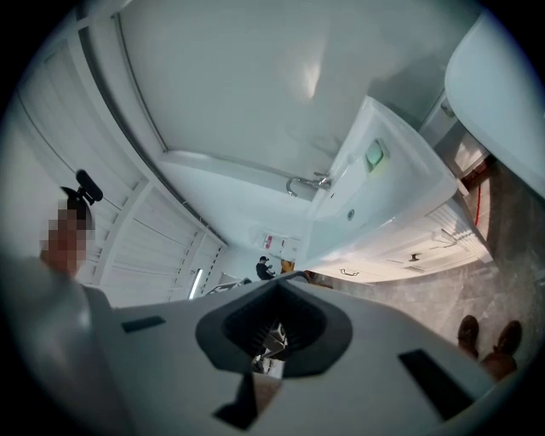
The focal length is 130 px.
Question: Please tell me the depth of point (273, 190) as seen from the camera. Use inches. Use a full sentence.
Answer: From where the picture was taken, point (273, 190) is about 39.9 inches away.

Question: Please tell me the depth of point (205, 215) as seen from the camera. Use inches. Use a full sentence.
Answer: From where the picture was taken, point (205, 215) is about 91.2 inches away.

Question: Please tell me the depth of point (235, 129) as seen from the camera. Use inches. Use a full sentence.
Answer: From where the picture was taken, point (235, 129) is about 30.5 inches away.

